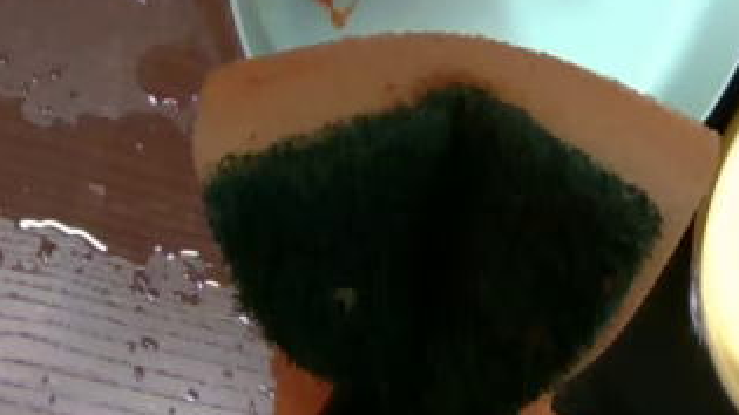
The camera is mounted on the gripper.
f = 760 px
Operator: Distance from camera to the spot at pixel column 629, row 399 minus distance to the sponge seen at column 432, row 235: what is it?
Robot: 22.6 cm
Operator: farther from camera: the spot at pixel column 353, row 214 or the puddle seen at column 45, row 153?
Robot: The puddle seen at column 45, row 153
Operator: The spot at pixel column 693, row 411 — depth?
Robot: 30.7 cm
Operator: In terms of depth, which comes first from the camera: the spot at pixel column 102, row 198 or the spot at pixel column 604, row 291?
Robot: The spot at pixel column 604, row 291
